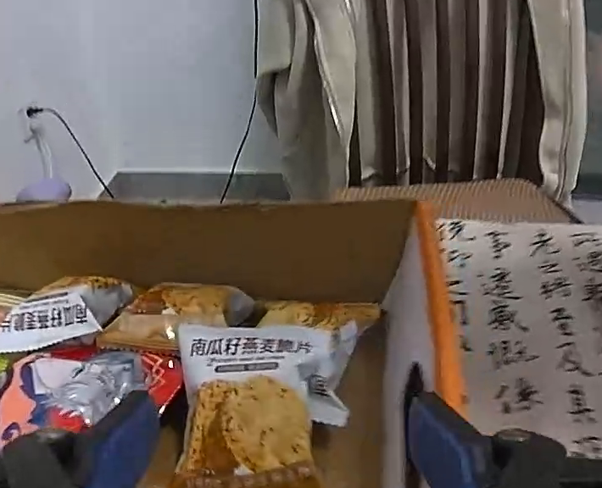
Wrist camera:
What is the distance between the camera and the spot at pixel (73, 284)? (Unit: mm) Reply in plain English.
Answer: The spot at pixel (73, 284) has a depth from the camera of 282 mm.
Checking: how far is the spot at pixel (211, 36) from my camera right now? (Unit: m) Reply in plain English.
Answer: The camera is separated from the spot at pixel (211, 36) by 1.543 m.
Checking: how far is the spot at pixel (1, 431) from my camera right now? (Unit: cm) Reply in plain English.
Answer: The z-distance from the camera to the spot at pixel (1, 431) is 21.6 cm.
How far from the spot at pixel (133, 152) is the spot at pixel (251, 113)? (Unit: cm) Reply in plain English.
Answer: The distance from the spot at pixel (251, 113) to the spot at pixel (133, 152) is 35.1 cm.
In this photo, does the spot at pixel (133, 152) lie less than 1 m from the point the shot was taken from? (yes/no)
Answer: no
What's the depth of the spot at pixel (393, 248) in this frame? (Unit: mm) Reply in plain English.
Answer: The depth of the spot at pixel (393, 248) is 285 mm.
